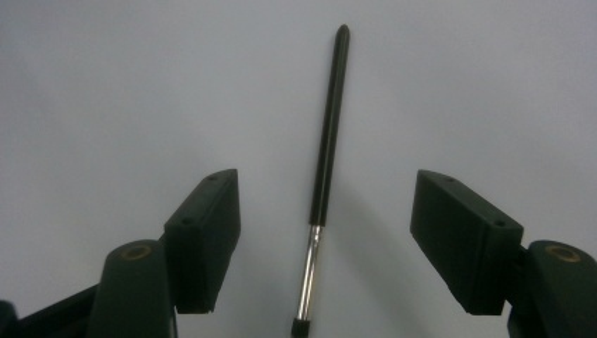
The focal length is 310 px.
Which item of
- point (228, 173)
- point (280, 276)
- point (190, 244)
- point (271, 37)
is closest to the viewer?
point (190, 244)

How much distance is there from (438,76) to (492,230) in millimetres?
116

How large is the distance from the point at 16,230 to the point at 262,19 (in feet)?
0.536

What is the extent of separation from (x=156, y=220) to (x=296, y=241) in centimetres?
6.8

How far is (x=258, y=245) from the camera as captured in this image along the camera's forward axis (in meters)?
0.146

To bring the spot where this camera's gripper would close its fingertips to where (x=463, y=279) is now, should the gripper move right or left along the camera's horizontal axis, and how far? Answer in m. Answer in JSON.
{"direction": "right", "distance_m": 0.032}

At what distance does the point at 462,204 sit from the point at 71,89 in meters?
0.188

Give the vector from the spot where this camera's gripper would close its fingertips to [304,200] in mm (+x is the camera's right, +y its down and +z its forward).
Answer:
(-6, 9, 37)

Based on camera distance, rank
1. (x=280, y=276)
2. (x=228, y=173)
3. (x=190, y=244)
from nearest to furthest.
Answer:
(x=190, y=244) → (x=228, y=173) → (x=280, y=276)

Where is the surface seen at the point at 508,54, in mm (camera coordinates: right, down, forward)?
(113, -62, 163)

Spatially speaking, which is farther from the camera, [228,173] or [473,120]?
[473,120]

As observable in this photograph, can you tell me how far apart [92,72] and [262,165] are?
0.105 metres

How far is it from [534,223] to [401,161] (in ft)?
0.229

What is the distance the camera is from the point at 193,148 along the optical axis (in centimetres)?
15.4

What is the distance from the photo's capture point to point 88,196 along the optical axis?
0.493 feet

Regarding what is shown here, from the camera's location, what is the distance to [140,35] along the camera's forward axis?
0.543 feet

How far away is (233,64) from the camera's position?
0.162 meters

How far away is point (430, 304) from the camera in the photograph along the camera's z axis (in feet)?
0.462

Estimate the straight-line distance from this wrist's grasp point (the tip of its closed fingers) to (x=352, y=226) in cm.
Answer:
4.4

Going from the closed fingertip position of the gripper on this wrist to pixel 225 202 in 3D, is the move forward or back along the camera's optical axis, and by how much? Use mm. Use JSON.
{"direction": "back", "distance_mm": 25}

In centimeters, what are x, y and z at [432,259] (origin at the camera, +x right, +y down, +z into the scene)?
(3.9, 2.7, 8.9)

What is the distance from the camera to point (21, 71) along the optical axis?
0.162 metres

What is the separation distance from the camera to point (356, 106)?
0.158 m

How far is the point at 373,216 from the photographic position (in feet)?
0.486

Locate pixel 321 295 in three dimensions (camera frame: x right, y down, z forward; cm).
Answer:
(1.1, 5.9, 14.2)

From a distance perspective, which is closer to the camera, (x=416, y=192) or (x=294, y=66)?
(x=416, y=192)
